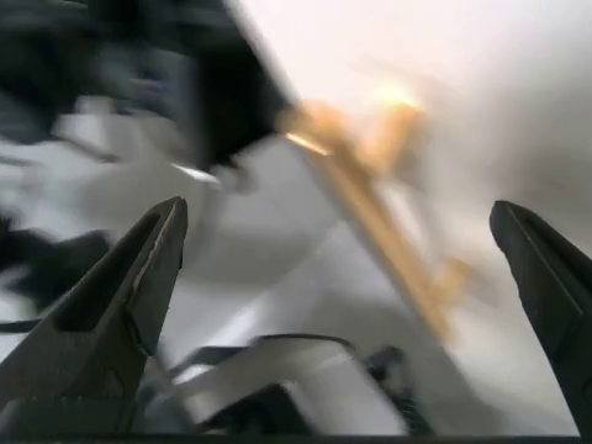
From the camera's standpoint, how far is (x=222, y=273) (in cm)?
90.8

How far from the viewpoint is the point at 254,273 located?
0.92m

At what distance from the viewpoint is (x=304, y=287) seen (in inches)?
37.50

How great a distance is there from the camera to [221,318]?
950 millimetres
